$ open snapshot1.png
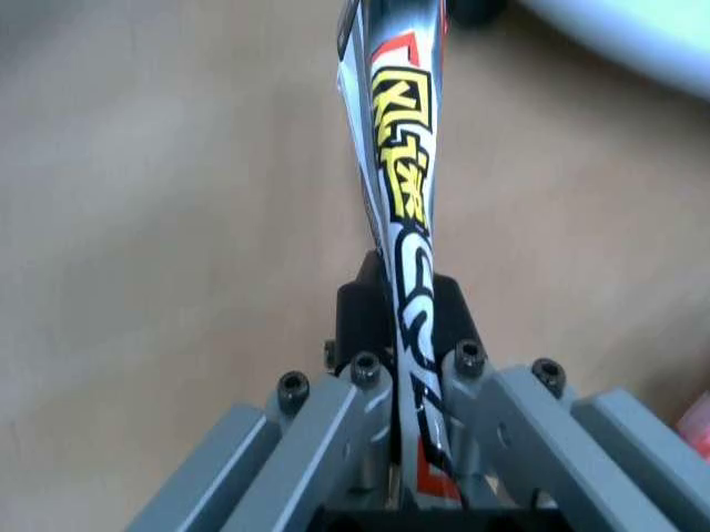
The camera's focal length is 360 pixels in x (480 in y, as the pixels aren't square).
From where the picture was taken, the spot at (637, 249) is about 22.0cm away.
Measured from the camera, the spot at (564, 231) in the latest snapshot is 22.5cm away.
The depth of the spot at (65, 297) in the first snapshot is 20.5cm.
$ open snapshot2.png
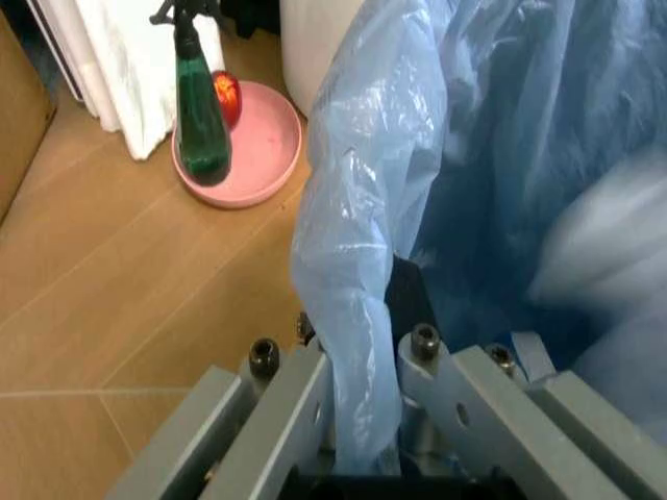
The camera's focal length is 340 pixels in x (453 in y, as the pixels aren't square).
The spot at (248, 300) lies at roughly 47.0cm from the camera.
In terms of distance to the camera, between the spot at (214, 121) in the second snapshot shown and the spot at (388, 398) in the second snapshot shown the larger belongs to the spot at (214, 121) in the second snapshot shown.
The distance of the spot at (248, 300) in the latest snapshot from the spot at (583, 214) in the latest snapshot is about 38.7cm.
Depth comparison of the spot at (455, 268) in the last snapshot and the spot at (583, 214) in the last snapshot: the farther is the spot at (455, 268) in the last snapshot.
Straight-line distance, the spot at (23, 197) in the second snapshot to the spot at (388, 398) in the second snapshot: 63.2cm.
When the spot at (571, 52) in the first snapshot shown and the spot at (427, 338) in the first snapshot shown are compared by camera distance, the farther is the spot at (571, 52) in the first snapshot shown.
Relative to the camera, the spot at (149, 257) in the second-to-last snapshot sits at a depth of 21.5cm.
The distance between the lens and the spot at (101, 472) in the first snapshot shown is 17.0cm.
